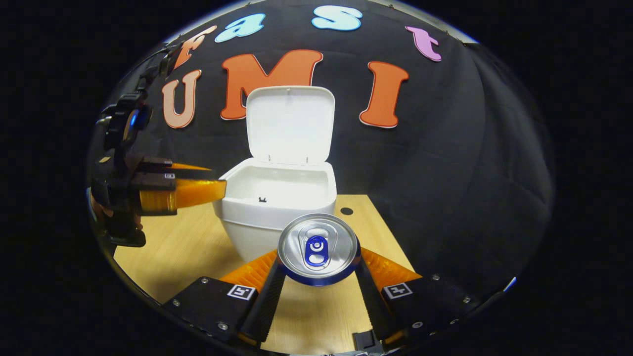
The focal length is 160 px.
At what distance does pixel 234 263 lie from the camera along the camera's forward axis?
0.350m

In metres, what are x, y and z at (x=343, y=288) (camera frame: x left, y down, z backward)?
(-0.064, 0.295, -0.308)

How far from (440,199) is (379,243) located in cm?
39.0

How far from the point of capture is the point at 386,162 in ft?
1.985

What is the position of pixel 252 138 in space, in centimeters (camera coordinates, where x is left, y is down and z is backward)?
(14.9, -11.7, -33.3)

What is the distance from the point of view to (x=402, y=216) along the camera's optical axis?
27.73 inches

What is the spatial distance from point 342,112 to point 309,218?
48.3 centimetres

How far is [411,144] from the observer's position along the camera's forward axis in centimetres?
54.6

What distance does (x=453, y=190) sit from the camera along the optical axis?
0.497 meters

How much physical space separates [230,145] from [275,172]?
13.41 inches

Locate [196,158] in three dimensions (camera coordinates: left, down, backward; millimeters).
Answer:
(577, -131, -588)

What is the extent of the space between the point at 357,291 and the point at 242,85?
0.787 meters

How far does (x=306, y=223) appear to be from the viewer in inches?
4.91

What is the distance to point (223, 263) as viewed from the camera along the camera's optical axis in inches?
13.27

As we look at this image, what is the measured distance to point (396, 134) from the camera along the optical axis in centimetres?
52.7

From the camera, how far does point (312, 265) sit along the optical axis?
4.06 inches

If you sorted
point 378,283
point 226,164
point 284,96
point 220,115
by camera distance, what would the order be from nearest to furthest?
point 378,283
point 284,96
point 220,115
point 226,164

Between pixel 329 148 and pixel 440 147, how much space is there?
0.560 m

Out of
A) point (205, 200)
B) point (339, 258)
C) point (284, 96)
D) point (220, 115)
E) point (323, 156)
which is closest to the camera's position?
point (339, 258)

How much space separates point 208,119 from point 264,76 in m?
0.297

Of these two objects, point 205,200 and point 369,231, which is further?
point 369,231

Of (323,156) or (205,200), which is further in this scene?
(323,156)
